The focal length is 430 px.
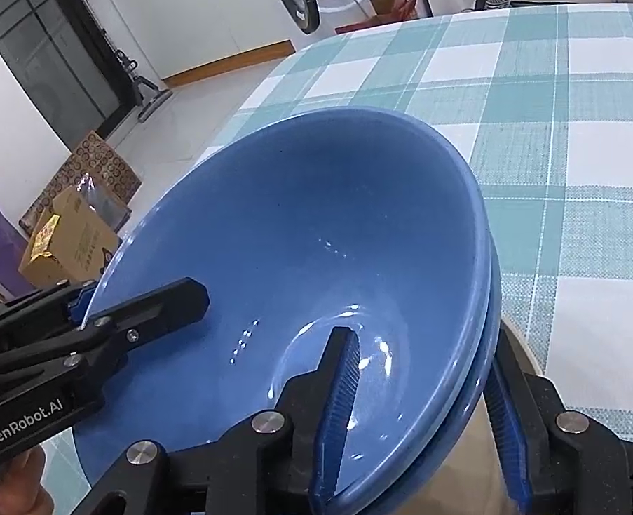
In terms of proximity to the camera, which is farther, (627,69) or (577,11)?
(577,11)

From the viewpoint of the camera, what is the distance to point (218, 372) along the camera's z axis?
197mm

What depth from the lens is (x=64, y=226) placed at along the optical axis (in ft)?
3.910

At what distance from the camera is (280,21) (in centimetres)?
173.8

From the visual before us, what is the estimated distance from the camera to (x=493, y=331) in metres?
0.093

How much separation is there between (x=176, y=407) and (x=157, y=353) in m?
0.026

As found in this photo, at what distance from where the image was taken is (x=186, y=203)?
200 millimetres

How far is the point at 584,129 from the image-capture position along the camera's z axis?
26.6cm

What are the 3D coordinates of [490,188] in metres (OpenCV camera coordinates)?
(0.119, -0.048, 0.276)

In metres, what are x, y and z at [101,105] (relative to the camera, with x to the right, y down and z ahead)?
(-1.328, -0.852, 2.227)

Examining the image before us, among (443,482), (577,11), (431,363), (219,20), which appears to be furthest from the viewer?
(219,20)

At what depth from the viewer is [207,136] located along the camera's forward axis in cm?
172.8

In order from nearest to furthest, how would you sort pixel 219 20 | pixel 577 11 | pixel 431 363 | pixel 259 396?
pixel 431 363, pixel 259 396, pixel 577 11, pixel 219 20

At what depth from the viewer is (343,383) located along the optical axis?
101 millimetres

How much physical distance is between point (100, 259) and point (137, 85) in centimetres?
146.3

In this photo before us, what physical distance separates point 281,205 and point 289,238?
0.053 ft

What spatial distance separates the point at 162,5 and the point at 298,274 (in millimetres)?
2339

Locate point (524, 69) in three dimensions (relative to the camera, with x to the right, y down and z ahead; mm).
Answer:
(189, -178, 342)

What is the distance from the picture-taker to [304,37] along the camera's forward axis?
5.285ft

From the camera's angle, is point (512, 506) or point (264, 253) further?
point (264, 253)

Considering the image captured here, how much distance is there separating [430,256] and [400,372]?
0.151 feet

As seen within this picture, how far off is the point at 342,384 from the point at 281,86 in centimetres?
52.0

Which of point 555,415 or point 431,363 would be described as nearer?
point 555,415
